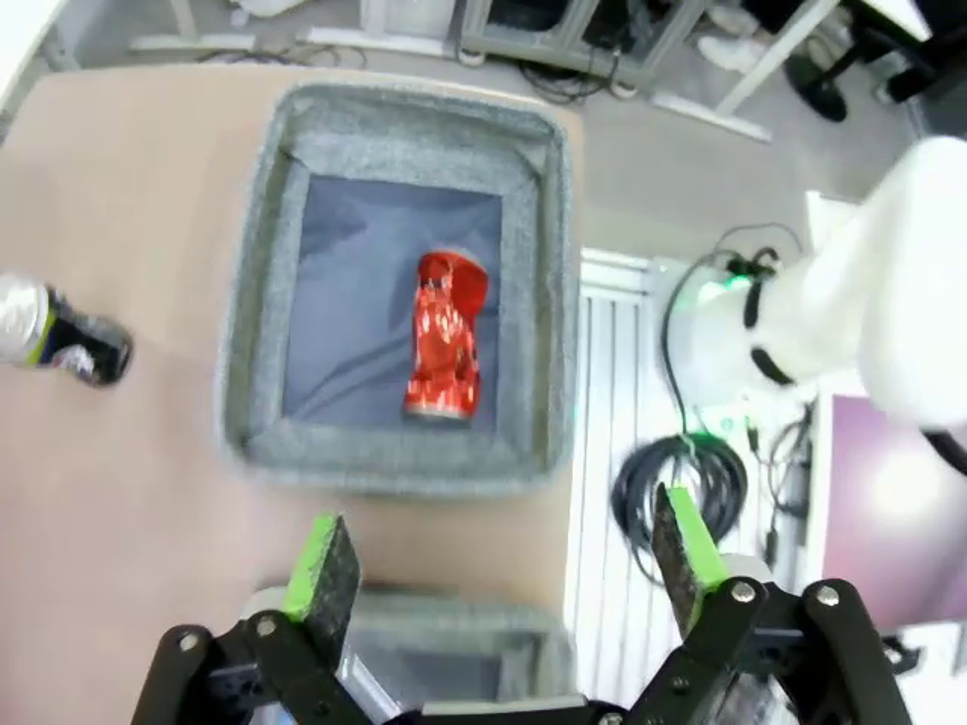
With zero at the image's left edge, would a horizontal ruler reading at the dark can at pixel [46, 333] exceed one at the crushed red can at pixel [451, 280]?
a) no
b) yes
a
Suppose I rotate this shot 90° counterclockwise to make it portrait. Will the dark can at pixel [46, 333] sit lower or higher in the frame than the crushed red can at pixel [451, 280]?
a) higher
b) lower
b
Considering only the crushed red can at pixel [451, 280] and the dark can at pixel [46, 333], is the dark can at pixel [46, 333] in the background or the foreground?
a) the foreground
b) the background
a
